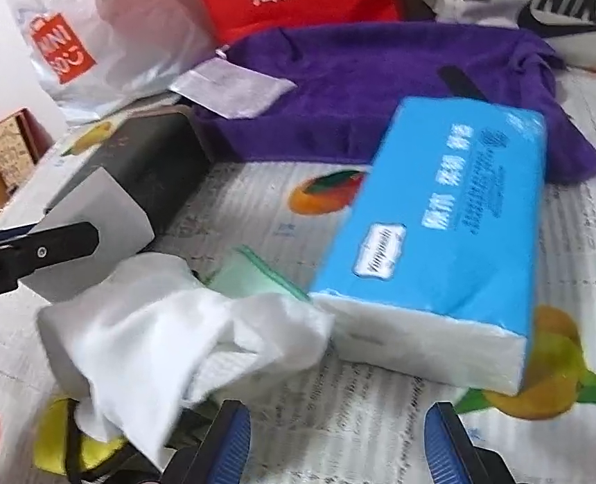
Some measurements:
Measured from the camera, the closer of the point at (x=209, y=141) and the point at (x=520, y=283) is the point at (x=520, y=283).
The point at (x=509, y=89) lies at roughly 32.0cm from the camera.
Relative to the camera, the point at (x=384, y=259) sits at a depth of 16.5cm.
